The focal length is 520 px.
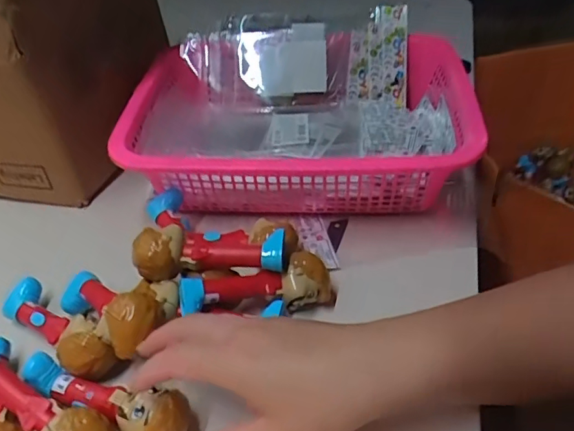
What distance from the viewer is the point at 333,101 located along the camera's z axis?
616 millimetres

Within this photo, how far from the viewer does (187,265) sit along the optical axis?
0.416 metres

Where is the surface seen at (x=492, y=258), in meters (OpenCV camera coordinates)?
(0.202, 0.042, 0.511)

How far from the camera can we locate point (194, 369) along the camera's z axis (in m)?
0.287

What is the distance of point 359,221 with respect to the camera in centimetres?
52.9

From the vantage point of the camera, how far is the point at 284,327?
30.2 cm

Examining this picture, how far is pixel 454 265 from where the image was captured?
0.491 meters

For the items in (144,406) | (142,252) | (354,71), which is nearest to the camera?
(144,406)

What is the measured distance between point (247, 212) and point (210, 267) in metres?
0.123

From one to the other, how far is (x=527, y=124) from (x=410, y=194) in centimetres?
75.7

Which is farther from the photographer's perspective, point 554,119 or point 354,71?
point 554,119

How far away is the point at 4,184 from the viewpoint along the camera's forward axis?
22.31 inches

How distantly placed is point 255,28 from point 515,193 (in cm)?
40.5

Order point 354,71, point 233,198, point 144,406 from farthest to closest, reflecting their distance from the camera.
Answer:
point 354,71
point 233,198
point 144,406

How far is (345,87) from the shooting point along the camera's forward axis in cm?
63.3

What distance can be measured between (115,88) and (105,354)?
0.361 meters

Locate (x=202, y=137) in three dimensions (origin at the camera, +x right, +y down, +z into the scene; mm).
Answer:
(-99, -92, 605)

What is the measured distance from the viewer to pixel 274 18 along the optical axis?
68.7 centimetres

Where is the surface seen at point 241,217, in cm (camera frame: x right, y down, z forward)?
(-4.8, 0.2, 54.0)

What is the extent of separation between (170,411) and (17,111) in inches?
13.23

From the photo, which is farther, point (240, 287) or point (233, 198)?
point (233, 198)

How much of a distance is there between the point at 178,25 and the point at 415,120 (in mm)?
853

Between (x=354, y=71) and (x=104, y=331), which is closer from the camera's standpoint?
(x=104, y=331)
